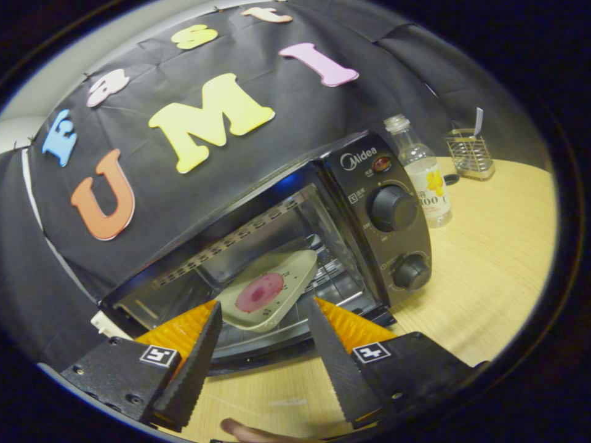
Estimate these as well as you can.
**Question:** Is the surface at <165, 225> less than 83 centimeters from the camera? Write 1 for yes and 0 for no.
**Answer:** 1

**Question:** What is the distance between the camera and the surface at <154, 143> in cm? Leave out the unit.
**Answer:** 46.4

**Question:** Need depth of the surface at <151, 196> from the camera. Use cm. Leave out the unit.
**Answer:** 48.4

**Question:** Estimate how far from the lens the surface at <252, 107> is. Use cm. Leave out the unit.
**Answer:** 50.7

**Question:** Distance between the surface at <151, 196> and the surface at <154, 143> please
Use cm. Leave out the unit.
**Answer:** 20.3

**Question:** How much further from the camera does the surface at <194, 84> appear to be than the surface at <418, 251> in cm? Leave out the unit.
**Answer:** 29.7

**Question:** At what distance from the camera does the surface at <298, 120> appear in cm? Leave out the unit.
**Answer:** 53.9

